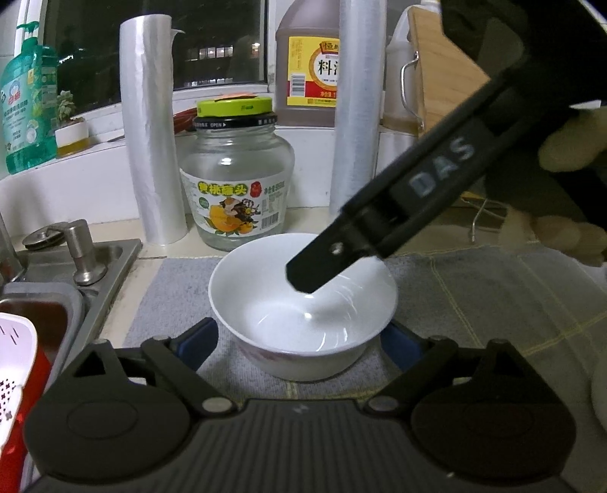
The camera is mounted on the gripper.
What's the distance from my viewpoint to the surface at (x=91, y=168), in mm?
304
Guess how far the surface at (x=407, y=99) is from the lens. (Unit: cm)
30
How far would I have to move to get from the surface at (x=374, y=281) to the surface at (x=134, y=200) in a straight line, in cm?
34
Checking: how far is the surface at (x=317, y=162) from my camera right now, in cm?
35
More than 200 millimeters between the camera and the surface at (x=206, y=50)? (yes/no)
Yes
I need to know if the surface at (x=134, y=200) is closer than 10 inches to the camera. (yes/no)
No
